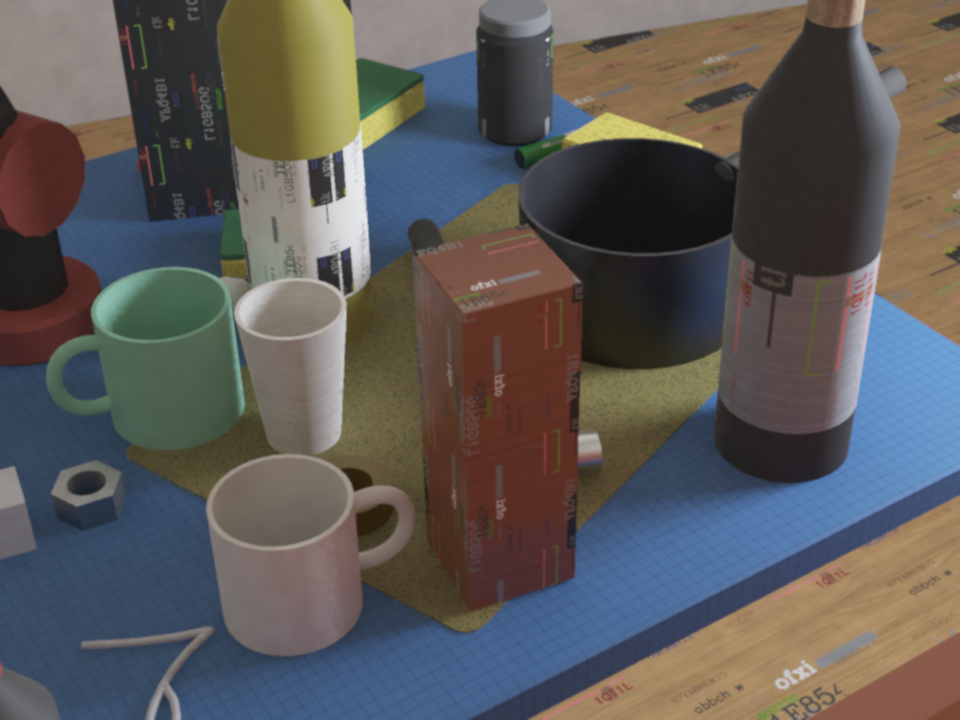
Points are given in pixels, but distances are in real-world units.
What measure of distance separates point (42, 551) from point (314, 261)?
0.27 meters

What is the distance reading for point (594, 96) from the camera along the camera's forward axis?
11.502 ft

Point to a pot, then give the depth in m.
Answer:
(643, 217), 1.176 m

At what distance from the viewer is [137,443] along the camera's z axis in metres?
1.00

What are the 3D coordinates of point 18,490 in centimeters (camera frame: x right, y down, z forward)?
(-27.8, 7.9, 91.2)

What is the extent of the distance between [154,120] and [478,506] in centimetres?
51.9

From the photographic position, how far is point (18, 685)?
664 millimetres

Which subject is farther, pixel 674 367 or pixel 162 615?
pixel 674 367

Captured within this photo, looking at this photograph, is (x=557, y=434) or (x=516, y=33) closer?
(x=557, y=434)

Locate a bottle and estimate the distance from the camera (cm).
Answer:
(805,252), 86.4 cm

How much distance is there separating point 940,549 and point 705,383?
1.34 m

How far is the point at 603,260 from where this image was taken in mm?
1014

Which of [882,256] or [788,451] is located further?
[882,256]

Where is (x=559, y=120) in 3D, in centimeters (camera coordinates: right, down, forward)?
(7.2, -21.8, 138.0)

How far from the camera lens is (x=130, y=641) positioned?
0.85m

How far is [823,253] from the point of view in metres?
0.86

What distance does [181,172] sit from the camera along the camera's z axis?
4.010 feet

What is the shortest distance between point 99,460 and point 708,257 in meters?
0.43

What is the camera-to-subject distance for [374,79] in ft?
4.52
